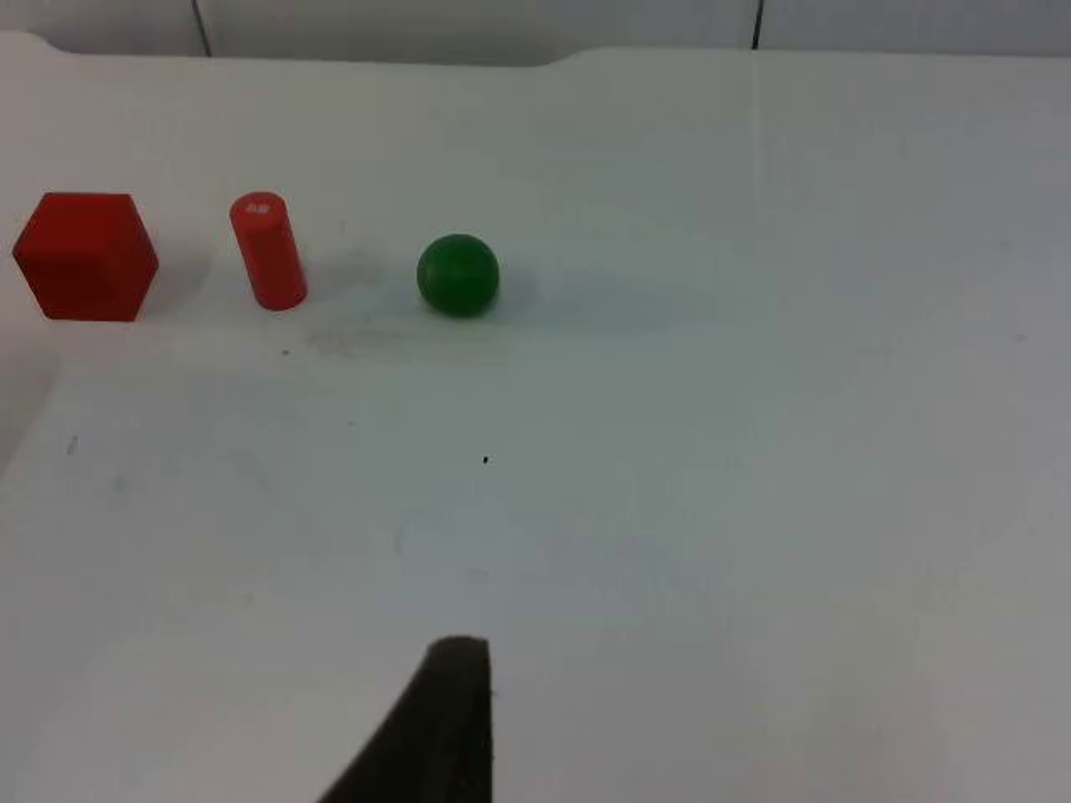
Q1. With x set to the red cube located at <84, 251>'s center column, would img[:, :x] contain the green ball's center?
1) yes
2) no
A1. 2

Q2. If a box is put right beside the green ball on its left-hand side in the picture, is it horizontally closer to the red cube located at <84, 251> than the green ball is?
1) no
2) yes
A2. 2

